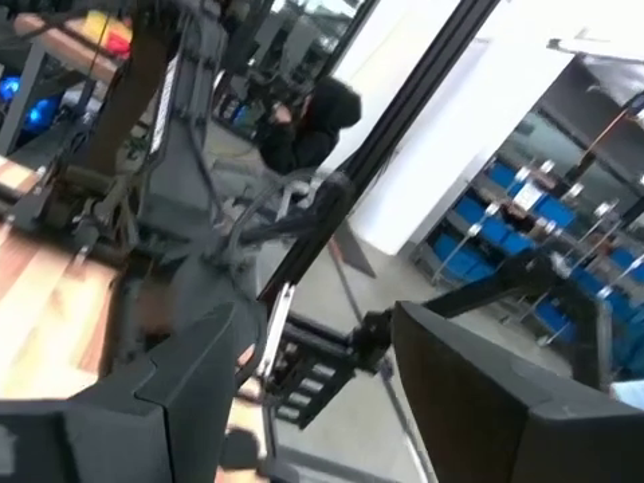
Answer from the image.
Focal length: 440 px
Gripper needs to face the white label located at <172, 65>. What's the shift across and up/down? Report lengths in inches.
4.2in to the left; 2.9in up
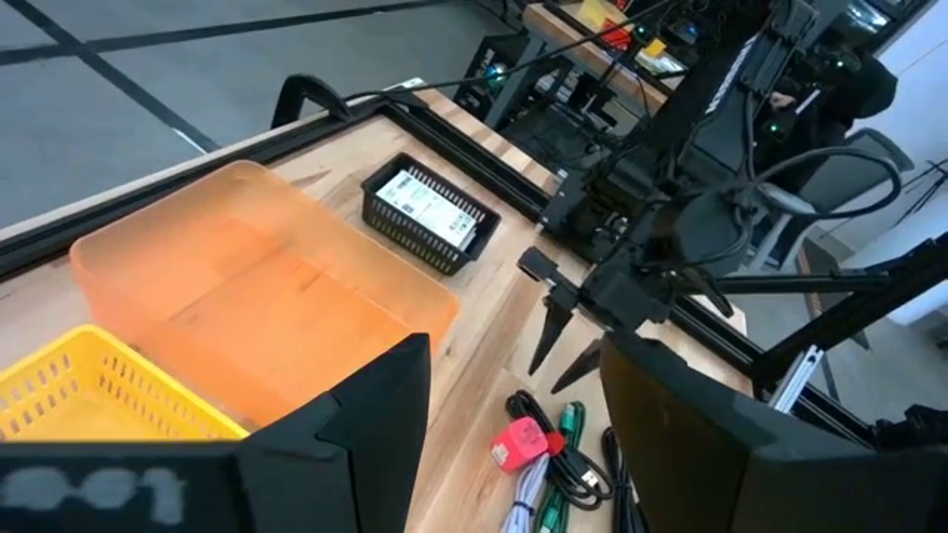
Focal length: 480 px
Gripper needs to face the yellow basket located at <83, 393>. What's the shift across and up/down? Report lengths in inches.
10.8in to the left; 5.1in down
